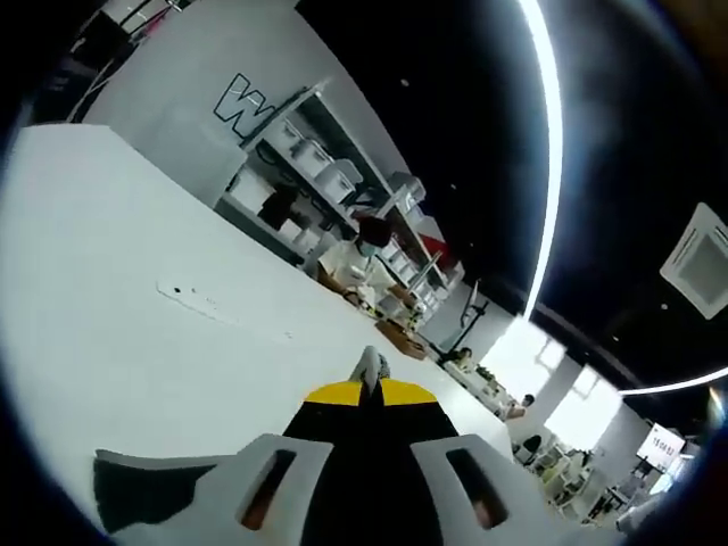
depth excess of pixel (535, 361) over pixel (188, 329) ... 113 inches
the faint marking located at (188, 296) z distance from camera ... 8 inches
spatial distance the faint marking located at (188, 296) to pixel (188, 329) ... 2 inches
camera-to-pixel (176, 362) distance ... 5 inches
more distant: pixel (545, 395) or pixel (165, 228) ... Pixel (545, 395)
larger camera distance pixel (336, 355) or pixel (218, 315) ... Pixel (336, 355)
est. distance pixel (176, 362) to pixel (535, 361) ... 170 inches
